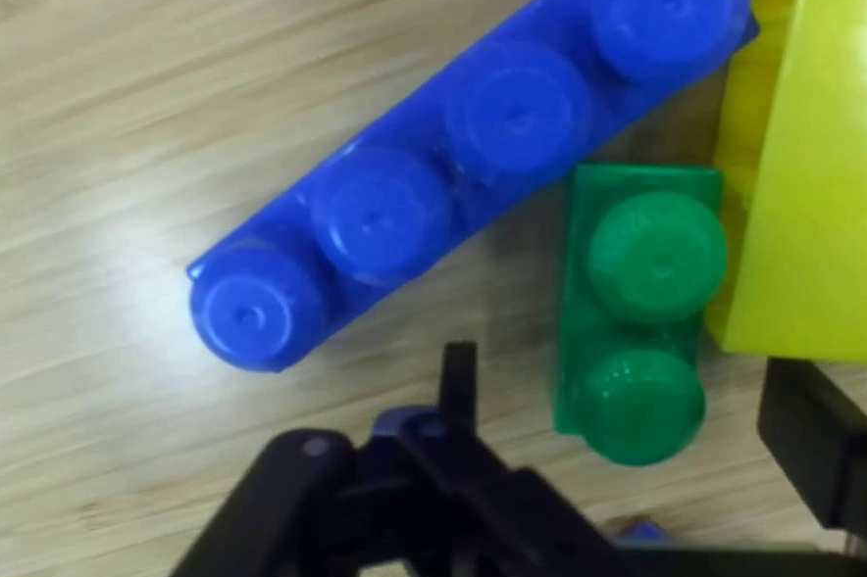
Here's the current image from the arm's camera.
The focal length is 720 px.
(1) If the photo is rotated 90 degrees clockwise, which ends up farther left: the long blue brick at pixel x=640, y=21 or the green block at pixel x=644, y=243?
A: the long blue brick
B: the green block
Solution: B
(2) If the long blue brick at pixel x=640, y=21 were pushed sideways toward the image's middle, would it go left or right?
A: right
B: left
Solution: B
